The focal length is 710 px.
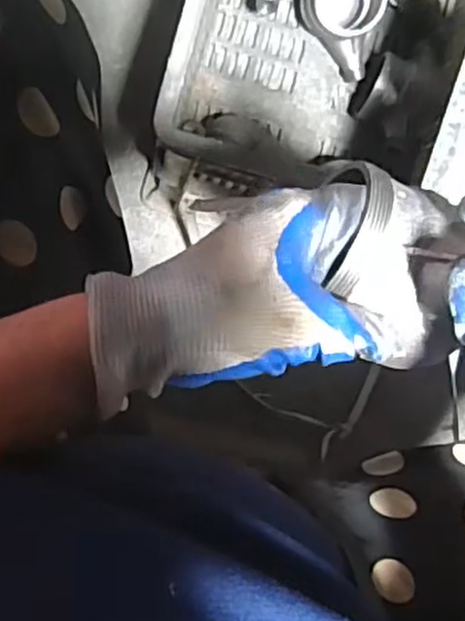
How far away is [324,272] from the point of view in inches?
11.82

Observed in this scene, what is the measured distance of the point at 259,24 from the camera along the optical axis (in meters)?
0.833

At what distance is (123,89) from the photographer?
0.805 metres

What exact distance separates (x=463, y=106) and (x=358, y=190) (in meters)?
0.332

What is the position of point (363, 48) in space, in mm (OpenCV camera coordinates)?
(155, -315, 849)

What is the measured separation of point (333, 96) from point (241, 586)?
2.299 feet

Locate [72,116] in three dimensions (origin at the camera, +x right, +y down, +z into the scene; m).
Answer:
(-0.094, -0.114, 0.406)

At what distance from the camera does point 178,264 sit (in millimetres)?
275

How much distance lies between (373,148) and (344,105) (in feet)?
0.233

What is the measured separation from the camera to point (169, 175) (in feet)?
2.188

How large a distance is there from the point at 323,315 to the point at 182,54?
1.129ft

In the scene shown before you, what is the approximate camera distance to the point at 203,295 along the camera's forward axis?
0.878 feet

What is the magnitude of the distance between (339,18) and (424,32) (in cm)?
10.3

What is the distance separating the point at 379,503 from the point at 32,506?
276 millimetres

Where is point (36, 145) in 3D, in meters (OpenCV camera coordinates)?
(-0.111, -0.093, 0.391)

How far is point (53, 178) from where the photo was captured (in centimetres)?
40.2

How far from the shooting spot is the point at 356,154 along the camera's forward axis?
83.8 cm

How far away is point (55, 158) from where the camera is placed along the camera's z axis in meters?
0.401
